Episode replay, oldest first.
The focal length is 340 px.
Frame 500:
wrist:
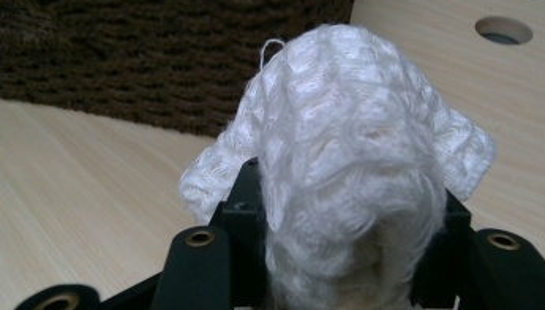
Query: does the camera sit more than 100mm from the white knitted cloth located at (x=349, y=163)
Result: No.
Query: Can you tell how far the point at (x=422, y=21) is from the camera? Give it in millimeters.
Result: 325
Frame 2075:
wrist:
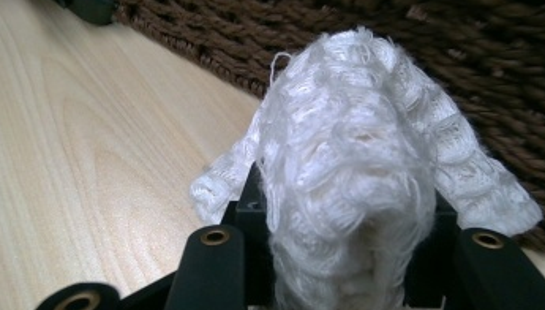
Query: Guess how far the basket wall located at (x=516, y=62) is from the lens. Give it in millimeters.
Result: 73
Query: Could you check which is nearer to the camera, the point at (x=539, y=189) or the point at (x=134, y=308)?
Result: point at (x=134, y=308)
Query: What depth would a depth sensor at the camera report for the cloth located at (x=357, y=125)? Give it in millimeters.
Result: 68
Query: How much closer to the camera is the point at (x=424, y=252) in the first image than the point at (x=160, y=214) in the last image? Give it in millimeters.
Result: 73
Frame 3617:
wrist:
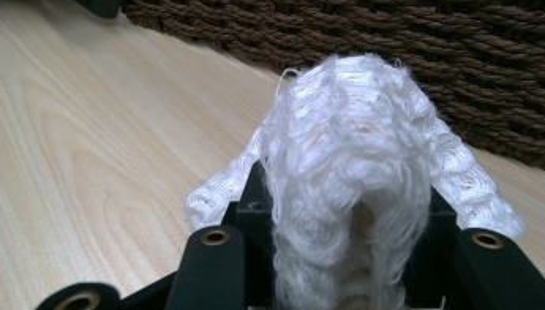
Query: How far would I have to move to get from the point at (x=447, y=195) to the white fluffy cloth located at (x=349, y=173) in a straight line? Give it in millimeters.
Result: 42
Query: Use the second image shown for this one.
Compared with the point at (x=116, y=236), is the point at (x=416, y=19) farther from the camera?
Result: No.
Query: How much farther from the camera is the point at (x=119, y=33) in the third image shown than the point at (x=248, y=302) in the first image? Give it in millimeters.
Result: 178
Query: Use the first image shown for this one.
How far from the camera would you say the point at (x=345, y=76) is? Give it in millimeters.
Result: 77
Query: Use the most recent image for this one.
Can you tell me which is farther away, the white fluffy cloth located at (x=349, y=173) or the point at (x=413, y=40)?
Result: point at (x=413, y=40)
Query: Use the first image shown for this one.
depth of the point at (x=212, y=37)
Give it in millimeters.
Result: 182
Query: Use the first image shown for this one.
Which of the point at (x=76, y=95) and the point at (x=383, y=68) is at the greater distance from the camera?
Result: point at (x=76, y=95)
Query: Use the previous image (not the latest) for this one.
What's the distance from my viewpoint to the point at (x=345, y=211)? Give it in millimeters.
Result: 62
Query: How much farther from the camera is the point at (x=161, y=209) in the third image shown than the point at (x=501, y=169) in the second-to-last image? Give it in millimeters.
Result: 82
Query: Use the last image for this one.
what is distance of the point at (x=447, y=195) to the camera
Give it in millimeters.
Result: 90
